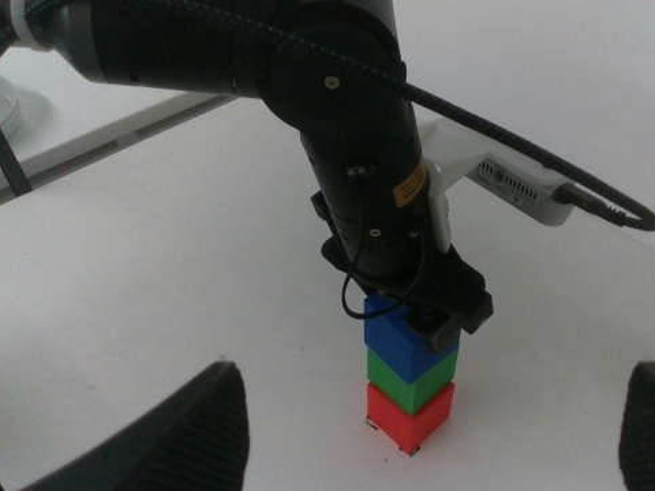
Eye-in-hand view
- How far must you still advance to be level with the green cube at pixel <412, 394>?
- The green cube at pixel <412, 394>: 27.8 cm.
